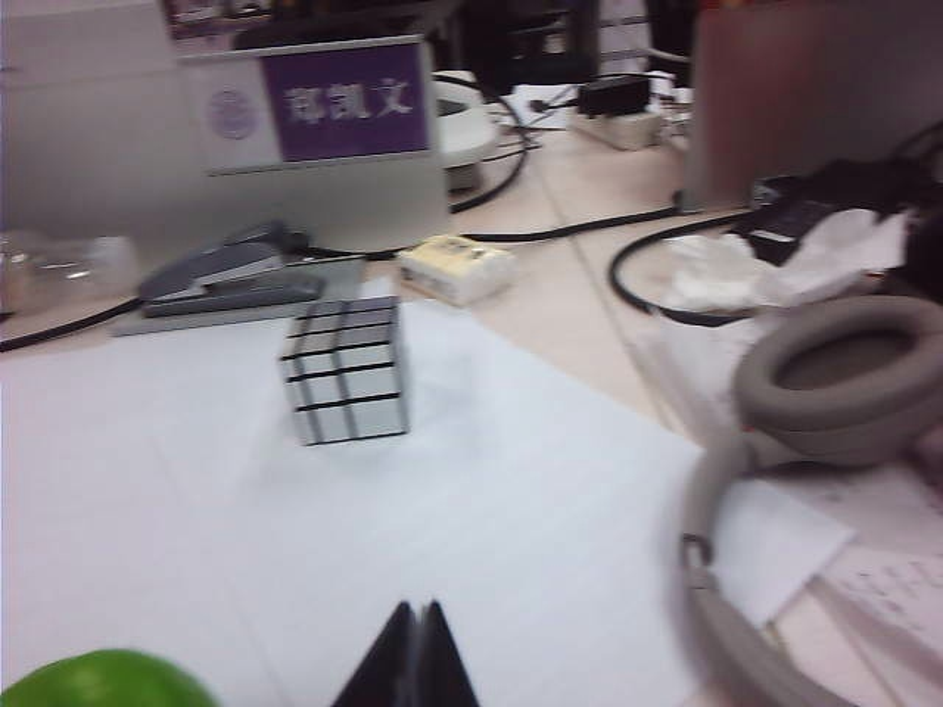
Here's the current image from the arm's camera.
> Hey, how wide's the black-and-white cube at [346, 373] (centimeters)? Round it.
6 cm.
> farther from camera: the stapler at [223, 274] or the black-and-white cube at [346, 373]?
The stapler.
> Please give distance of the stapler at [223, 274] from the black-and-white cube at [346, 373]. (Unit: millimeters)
217 mm.
